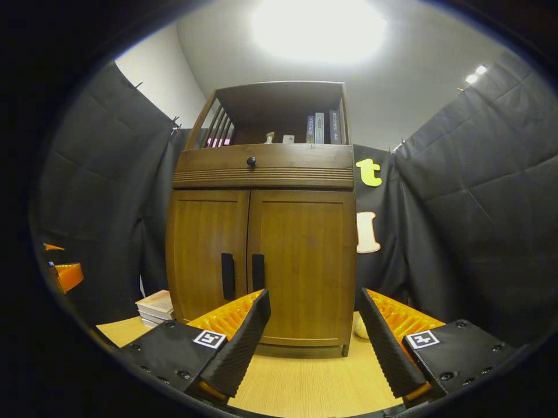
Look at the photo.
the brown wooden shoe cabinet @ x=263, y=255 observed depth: 16.6in
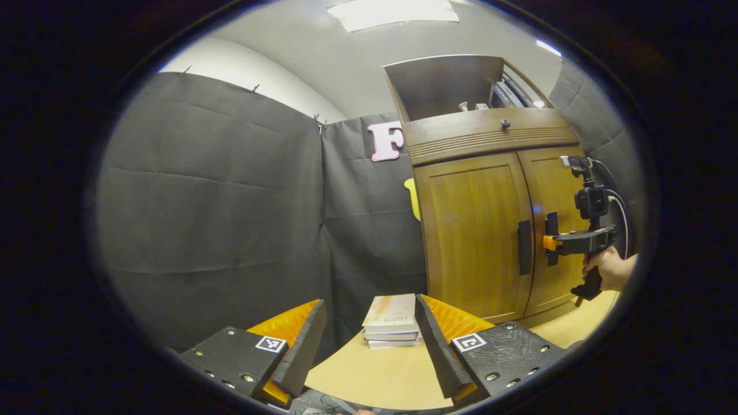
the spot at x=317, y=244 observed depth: 42.7in
